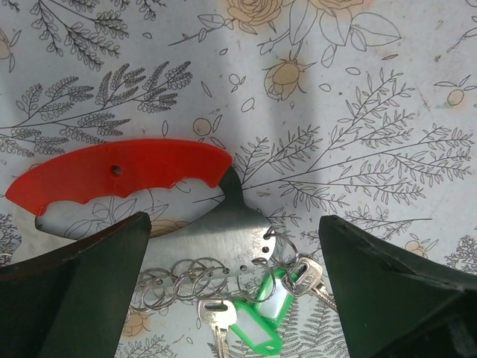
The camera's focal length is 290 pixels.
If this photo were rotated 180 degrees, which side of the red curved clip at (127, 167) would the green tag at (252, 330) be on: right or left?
left
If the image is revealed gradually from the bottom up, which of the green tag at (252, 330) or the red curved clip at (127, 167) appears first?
the green tag
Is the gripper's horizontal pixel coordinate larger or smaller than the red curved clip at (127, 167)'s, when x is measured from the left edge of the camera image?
larger
